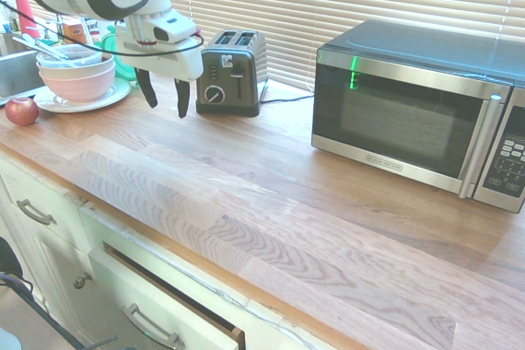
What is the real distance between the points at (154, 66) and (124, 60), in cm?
8.4
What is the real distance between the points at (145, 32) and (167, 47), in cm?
4.4
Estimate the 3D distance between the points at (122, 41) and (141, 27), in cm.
10.8
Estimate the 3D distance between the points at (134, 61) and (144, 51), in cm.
4.6
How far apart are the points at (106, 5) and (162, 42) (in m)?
0.13
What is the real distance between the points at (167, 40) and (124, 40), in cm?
13.0
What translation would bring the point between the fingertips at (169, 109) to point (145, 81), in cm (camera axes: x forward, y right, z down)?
-2.3, -4.5, -5.7
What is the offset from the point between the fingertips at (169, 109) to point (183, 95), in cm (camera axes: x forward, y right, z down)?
-5.7, 4.4, -2.5
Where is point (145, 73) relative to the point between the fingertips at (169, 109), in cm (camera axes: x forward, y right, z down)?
-3.5, -4.1, -7.2
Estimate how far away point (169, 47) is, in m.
0.67
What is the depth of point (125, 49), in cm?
73.7
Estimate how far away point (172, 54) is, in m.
0.68
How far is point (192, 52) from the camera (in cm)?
66.7
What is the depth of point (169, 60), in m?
0.69
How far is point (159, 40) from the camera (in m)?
0.66
